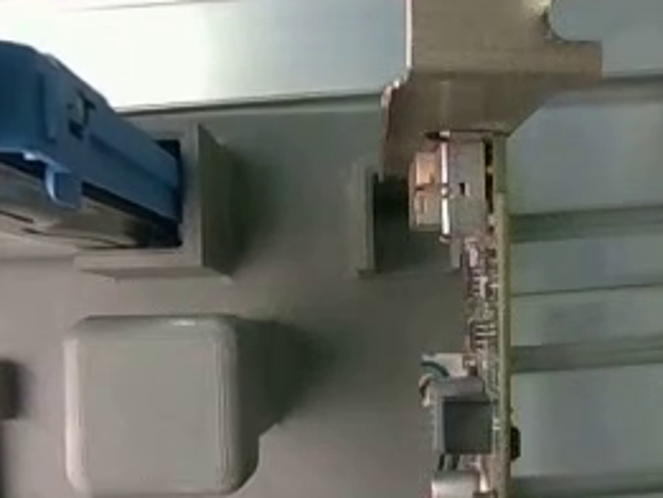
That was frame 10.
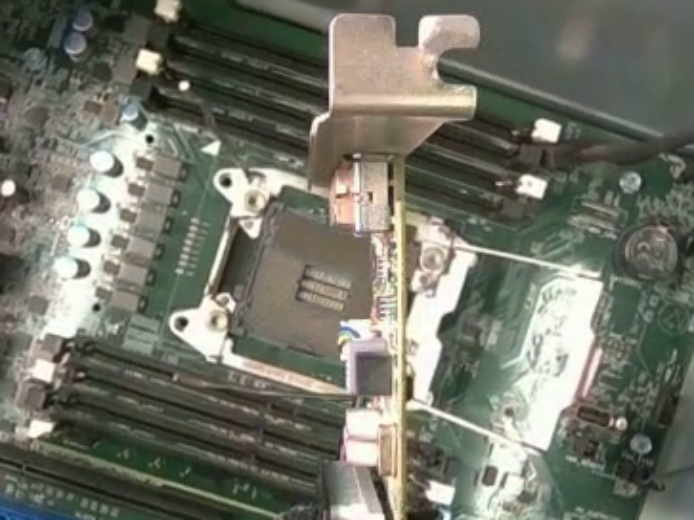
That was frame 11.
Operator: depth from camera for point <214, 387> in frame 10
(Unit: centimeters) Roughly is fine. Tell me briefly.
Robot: Point <214, 387> in frame 10 sits 16 centimeters from the camera.
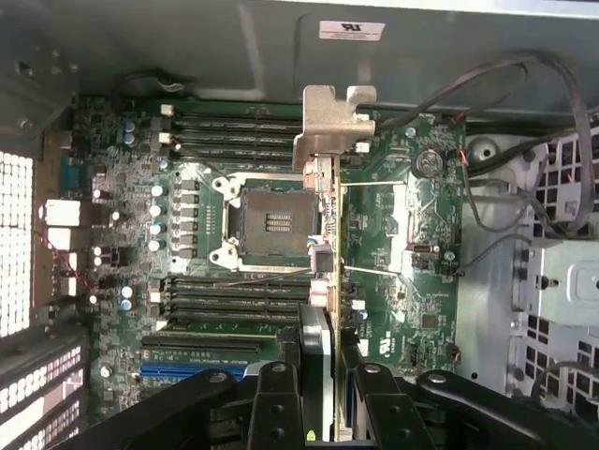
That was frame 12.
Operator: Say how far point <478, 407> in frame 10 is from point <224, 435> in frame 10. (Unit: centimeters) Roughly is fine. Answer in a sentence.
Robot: A string stretched from point <478, 407> in frame 10 to point <224, 435> in frame 10 would measure 4 centimeters.
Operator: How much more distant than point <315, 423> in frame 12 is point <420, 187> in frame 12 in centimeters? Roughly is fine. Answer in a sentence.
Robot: The extra depth of point <420, 187> in frame 12 over point <315, 423> in frame 12 is 16 centimeters.
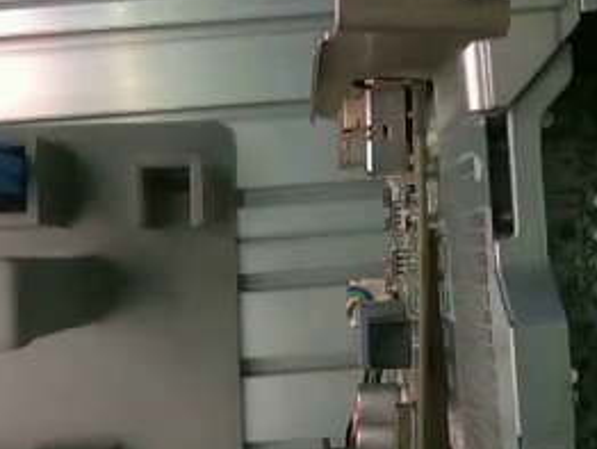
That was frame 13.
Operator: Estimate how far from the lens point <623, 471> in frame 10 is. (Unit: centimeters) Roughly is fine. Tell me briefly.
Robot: The scene depth at point <623, 471> in frame 10 is 29 centimeters.
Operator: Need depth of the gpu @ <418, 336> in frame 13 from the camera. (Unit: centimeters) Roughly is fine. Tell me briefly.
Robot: The gpu @ <418, 336> in frame 13 sits 15 centimeters from the camera.
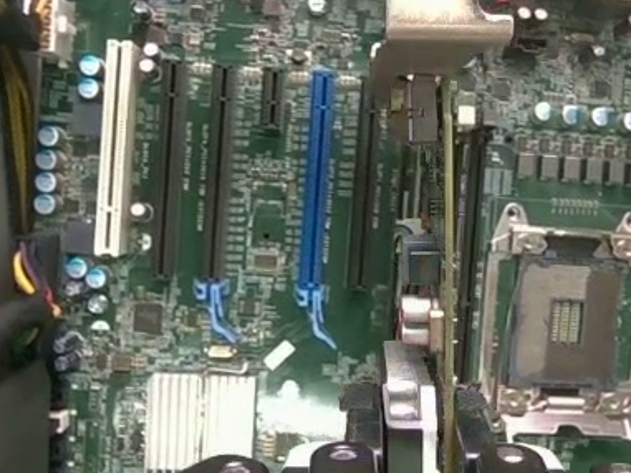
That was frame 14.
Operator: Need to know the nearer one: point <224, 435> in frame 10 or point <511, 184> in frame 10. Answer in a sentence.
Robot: Of the two, point <224, 435> in frame 10 and point <511, 184> in frame 10, the one nearest the camera is point <224, 435> in frame 10.
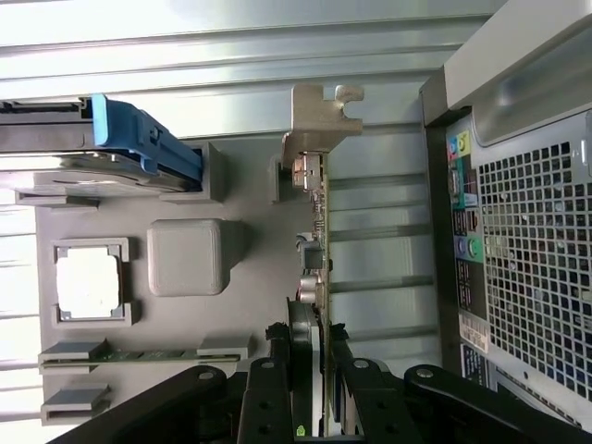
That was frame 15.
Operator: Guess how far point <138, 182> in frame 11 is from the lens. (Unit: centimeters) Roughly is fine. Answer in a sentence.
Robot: Looking through the camera, point <138, 182> in frame 11 is about 28 centimeters away.
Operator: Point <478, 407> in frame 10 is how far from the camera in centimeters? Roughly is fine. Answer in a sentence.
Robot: The distance from the camera to point <478, 407> in frame 10 is 15 centimeters.
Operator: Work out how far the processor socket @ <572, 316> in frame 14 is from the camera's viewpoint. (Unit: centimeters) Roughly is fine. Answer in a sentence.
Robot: The processor socket @ <572, 316> in frame 14 has a depth from the camera of 28 centimeters.
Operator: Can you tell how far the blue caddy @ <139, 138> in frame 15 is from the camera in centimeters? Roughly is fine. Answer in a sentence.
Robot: Along the camera's viewing axis, the blue caddy @ <139, 138> in frame 15 is 13 centimeters out.
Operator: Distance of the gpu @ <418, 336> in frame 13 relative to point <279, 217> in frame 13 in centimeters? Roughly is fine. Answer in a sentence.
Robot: In the real scene, point <279, 217> in frame 13 and the gpu @ <418, 336> in frame 13 are separated by 28 centimeters, point to point.
